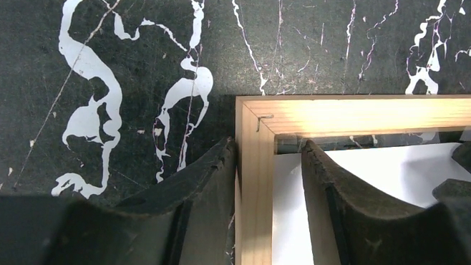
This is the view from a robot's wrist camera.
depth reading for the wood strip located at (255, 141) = 134 millimetres
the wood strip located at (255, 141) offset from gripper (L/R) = left: 5 millimetres
